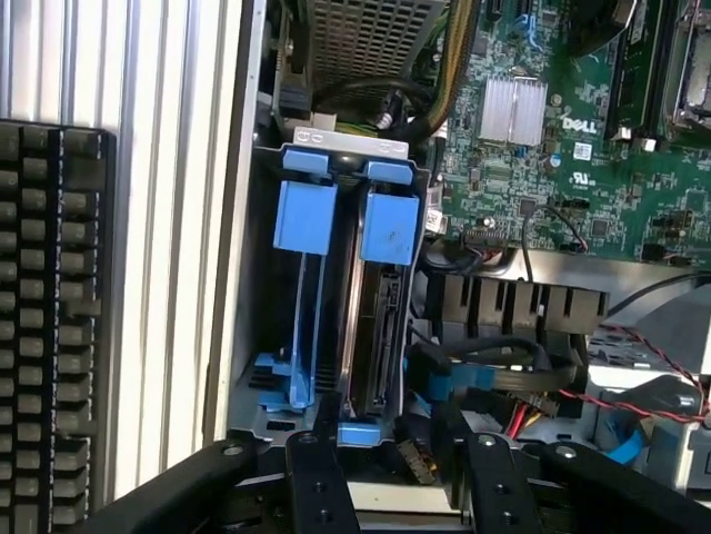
The real-world width of the small silver heatsink at pixel (514, 100) is close to 4 centimetres.
The green motherboard at pixel (638, 205) is at a depth of 33 centimetres.
Measured from the camera, the small silver heatsink at pixel (514, 100) is 30 centimetres away.
